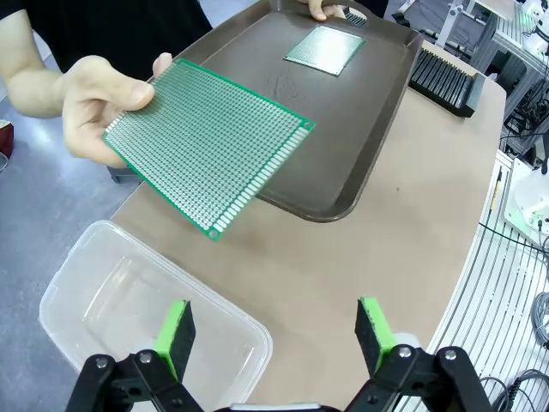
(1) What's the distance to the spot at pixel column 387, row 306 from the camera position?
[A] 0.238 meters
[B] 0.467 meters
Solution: B
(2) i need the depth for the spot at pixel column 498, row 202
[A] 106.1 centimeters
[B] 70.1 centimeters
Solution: B
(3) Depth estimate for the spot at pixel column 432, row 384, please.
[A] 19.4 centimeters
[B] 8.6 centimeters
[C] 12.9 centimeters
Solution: B
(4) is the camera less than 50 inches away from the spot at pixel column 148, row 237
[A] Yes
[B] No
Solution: A
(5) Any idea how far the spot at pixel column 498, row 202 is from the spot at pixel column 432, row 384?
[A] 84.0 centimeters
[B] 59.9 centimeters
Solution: A
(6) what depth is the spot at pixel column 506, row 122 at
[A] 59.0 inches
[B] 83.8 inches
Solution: A
